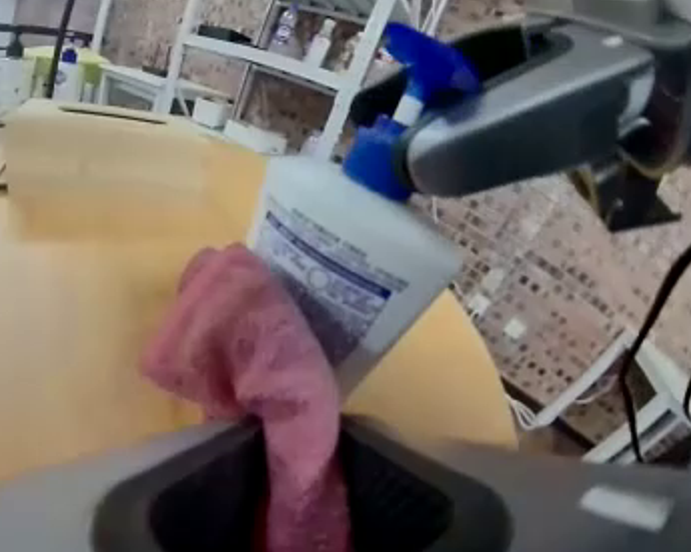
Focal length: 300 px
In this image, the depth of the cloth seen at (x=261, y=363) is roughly 3.6 in.
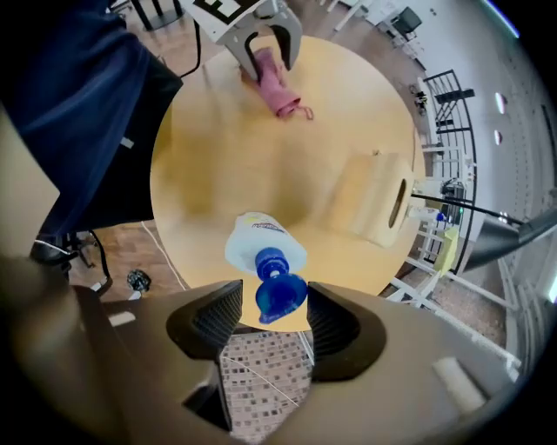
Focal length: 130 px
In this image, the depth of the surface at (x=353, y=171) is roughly 11.6 in.
